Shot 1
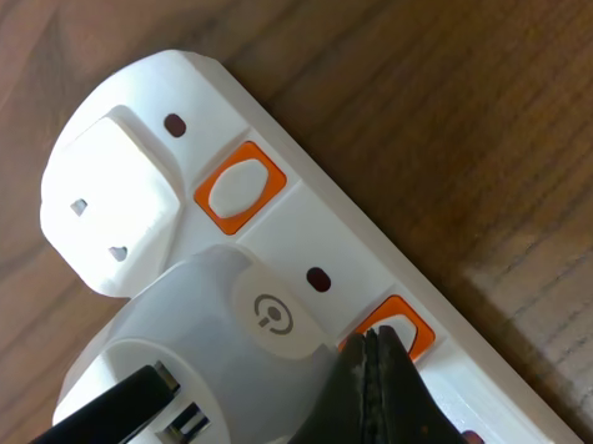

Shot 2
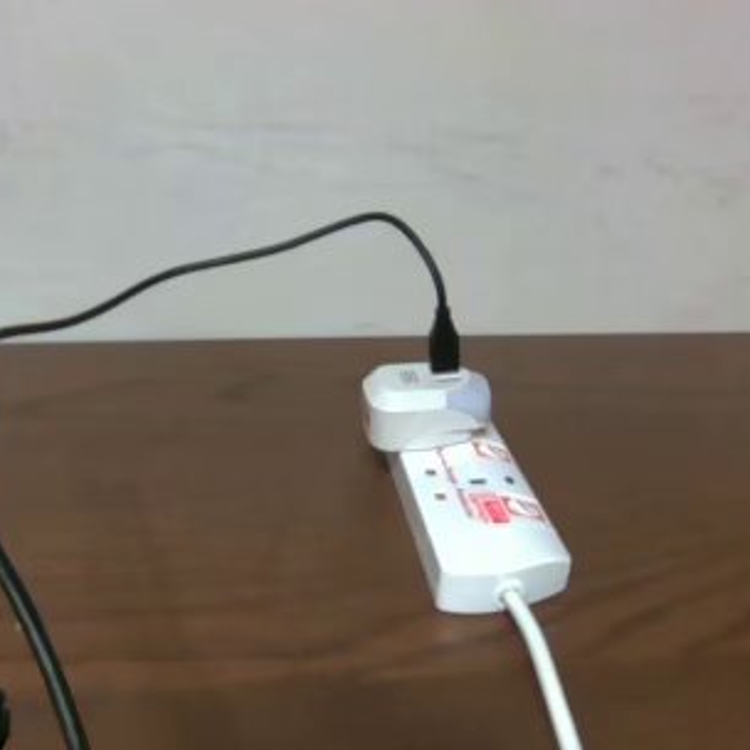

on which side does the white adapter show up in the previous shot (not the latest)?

left

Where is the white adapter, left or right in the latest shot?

right

